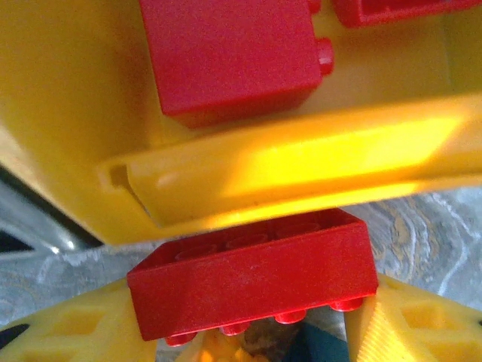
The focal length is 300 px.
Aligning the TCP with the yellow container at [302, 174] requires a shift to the right.
